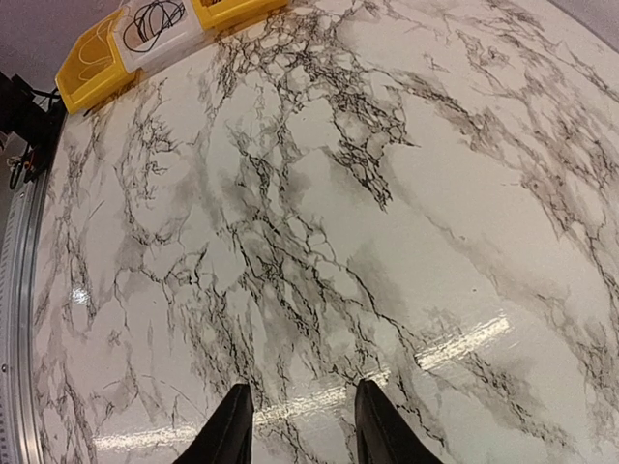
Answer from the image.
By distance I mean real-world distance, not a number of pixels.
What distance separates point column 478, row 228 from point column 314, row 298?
Roughly 11.3 centimetres in a straight line.
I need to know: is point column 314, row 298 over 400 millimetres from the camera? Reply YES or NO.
NO.
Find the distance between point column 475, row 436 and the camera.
It's roughly 14.2 centimetres from the lens.
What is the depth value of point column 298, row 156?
Looks like 25.6 centimetres.
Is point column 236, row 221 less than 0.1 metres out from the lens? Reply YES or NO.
NO.
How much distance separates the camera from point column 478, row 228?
That's 19.0 centimetres.
